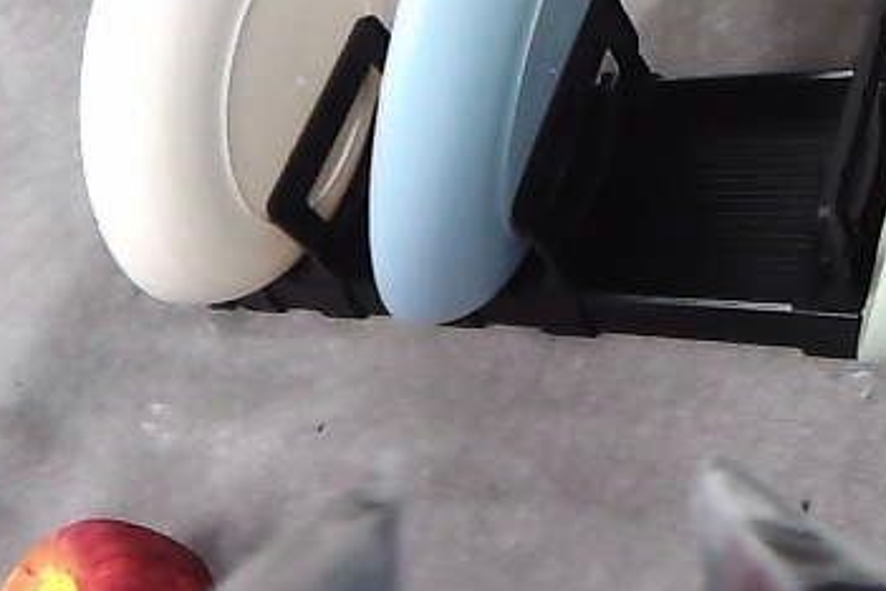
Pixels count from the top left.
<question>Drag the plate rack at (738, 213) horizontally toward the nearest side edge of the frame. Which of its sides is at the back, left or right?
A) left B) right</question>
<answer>A</answer>
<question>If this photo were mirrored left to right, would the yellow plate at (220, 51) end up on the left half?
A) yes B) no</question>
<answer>B</answer>
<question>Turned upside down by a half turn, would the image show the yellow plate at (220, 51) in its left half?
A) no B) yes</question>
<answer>A</answer>
